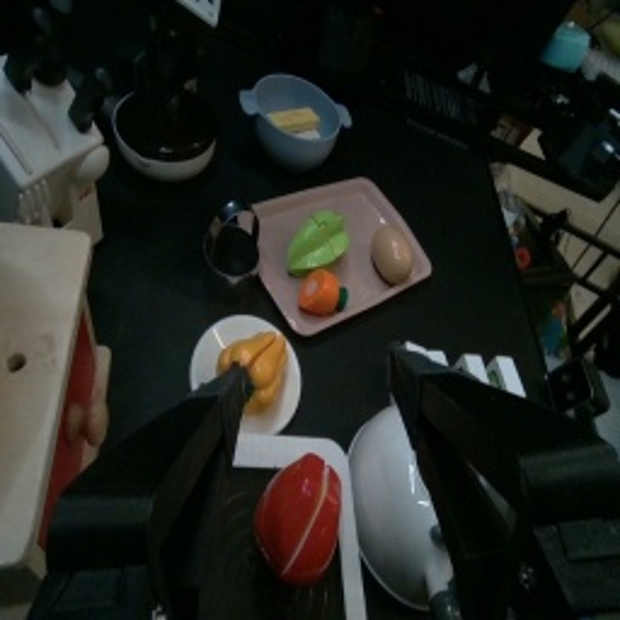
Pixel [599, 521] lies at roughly 0.073 metres from the camera.
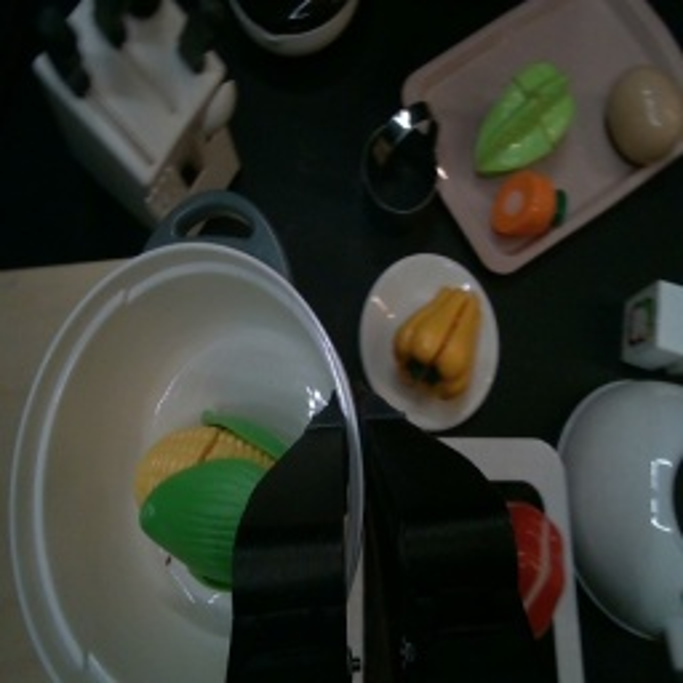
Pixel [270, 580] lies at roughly 0.069 metres from the camera.
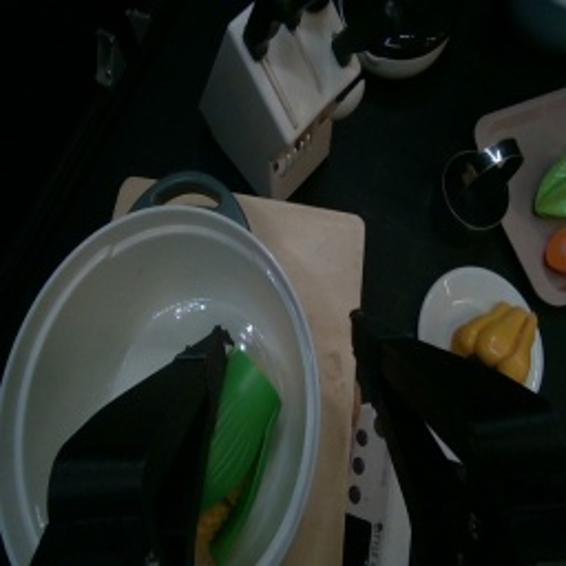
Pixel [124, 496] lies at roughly 0.068 metres from the camera.
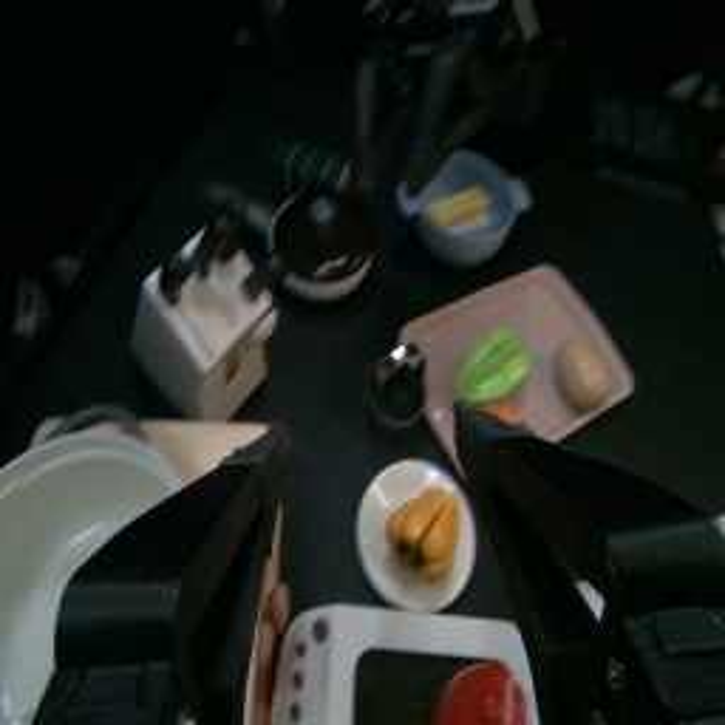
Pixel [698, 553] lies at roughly 0.073 metres from the camera.
